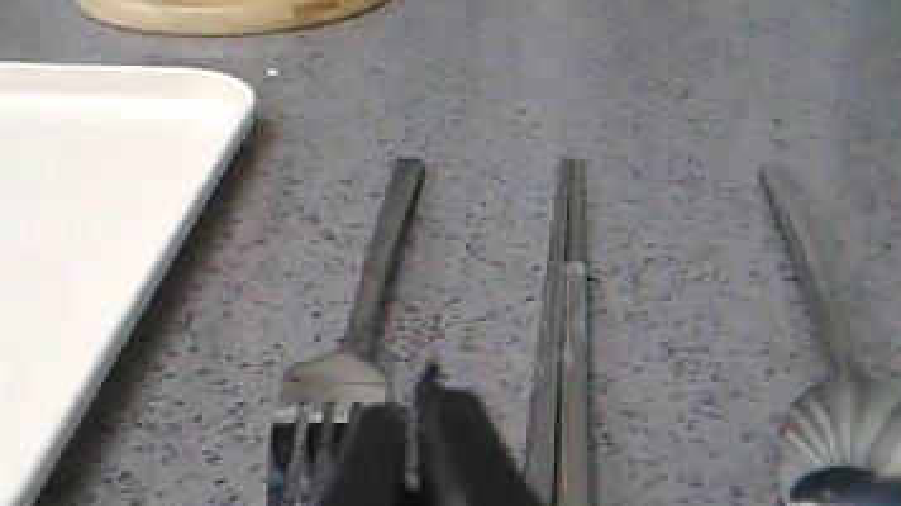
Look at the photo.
Prompt: From the camera's view, which of right or left makes the statement 'the spoon at pixel (874, 471) lies to the ___ of the fork at pixel (335, 383)' untrue?
(A) right (B) left
Response: B

Prompt: If things can only be pushed rightward in the camera's view, which of the spoon at pixel (874, 471) or the fork at pixel (335, 383) should be pushed to widen the gap between them?
(A) the spoon (B) the fork
Response: A

Prompt: If this image were a map with north pointing up, which of the fork at pixel (335, 383) or the spoon at pixel (874, 471) would lie further north?
(A) the spoon (B) the fork
Response: B

Prompt: If this photo were flipped upside down, would the fork at pixel (335, 383) appear below the spoon at pixel (874, 471)?
(A) yes (B) no
Response: A

